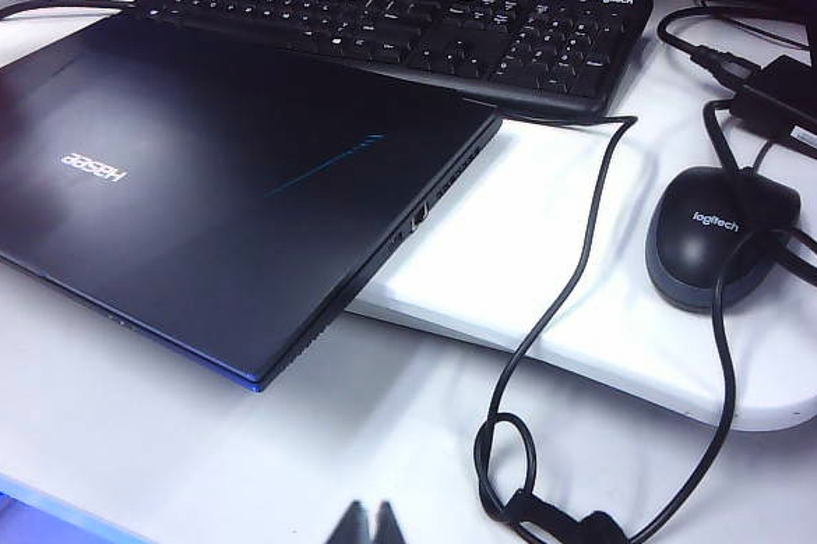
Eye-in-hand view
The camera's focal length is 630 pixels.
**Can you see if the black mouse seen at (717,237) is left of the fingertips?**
No

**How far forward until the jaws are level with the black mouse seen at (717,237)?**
192 mm

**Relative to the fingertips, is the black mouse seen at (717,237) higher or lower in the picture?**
Higher

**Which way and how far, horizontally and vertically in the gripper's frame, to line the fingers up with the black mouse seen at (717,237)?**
135 mm to the right, 59 mm down

